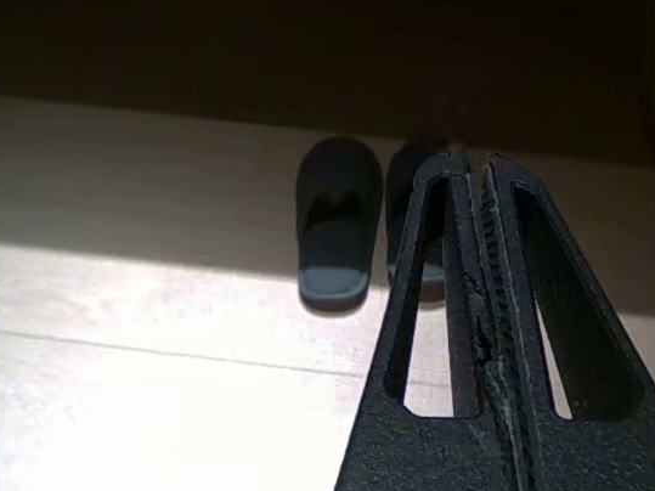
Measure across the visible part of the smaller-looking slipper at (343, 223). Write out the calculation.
Actual size ≈ 9.8 cm
Opposite edges: (297, 223), (377, 223)
Size in pixels = 377 - 297 = 80 px
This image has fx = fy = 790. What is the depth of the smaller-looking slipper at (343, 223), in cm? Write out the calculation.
Depth = focal length · actual size / size in pixels = 790 · 9.8 / 80 = 96.8 cm
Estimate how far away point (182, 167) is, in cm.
104.0
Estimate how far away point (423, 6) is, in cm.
133.3
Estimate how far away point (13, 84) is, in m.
1.131
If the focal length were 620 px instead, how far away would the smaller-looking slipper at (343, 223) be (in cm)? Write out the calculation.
Depth = focal length · actual size / size in pixels = 620 · 9.8 / 80 = 76.0 cm
